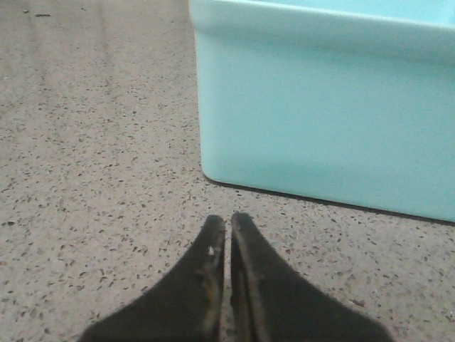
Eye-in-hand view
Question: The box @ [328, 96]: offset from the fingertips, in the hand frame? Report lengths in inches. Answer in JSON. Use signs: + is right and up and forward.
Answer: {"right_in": 1.8, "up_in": 1.6, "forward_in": 2.3}

